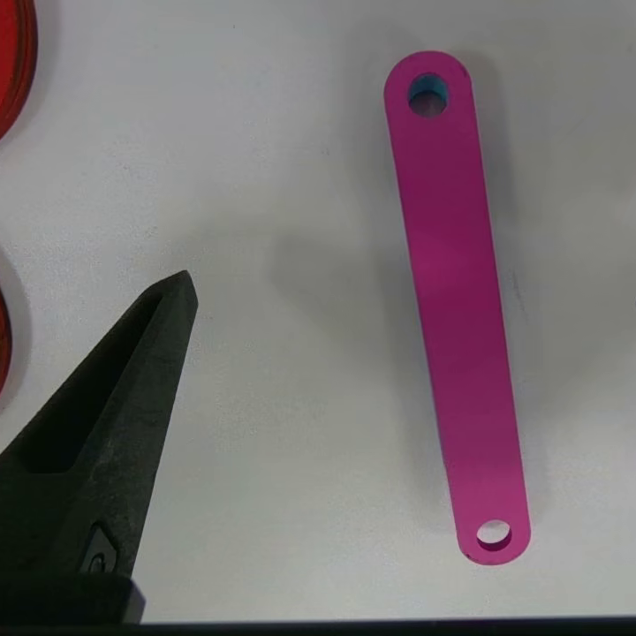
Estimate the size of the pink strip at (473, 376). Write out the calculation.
True size ≈ 12.9 cm
Edges: (421, 52), (503, 562)
Size in the image = √((503 - 421)² + (562 - 52)²) = 517 px
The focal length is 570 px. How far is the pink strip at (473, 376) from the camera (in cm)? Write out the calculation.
Depth = focal length × true size / size in the image = 570 × 12.9 / 517 = 14.2 cm
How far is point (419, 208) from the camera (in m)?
0.132
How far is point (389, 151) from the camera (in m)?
0.140
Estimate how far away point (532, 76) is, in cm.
13.7
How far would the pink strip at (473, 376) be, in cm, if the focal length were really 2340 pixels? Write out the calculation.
Depth = focal length × true size / size in the image = 2340 × 12.9 / 517 = 58.4 cm
